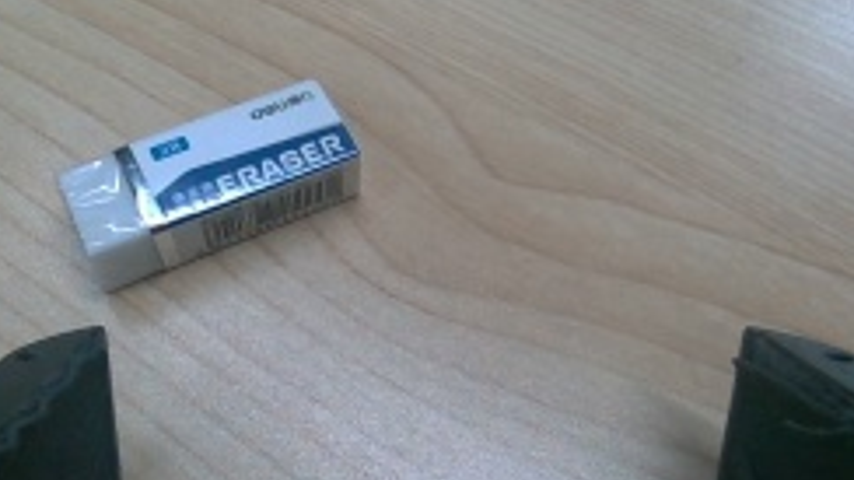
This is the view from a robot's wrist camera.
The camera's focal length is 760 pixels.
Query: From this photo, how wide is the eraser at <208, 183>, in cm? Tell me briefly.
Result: 1.9 cm
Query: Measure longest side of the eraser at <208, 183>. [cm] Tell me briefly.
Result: Around 4.4 cm long.
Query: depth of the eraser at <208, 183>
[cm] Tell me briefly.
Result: 11.5 cm.
